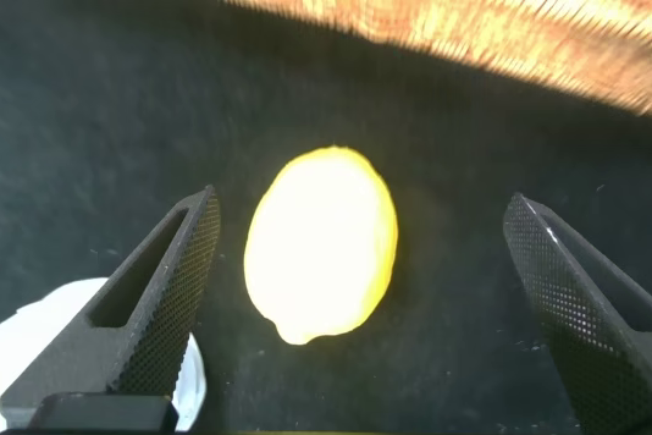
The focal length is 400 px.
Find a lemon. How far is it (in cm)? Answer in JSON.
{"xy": [320, 244], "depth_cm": 16.4}
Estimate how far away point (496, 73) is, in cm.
19.8
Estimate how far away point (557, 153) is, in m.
0.200
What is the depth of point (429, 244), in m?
0.205
